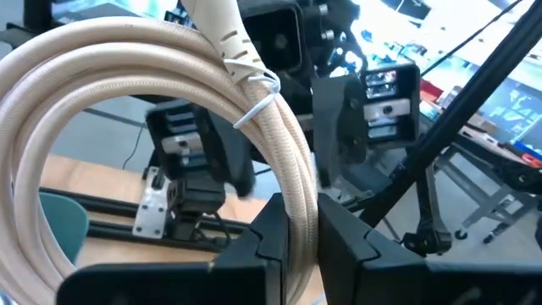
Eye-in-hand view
Under 5 cm from the camera, the spot at <33, 47>? Answer yes or no.
=> no
between the spot at <1, 207> and the spot at <347, 253> which is further from camera
=> the spot at <1, 207>
what depth is the spot at <189, 71> at
No need to be exact.
=> about 9 cm
Which has the larger distance to the camera, the spot at <174, 171> or the spot at <64, 235>?
=> the spot at <64, 235>
need distance the spot at <64, 235> to the spot at <174, 171>
No need to be exact.
=> about 29 cm
How far does the camera sit from the spot at <221, 83>? No need to be exact.
=> about 9 cm
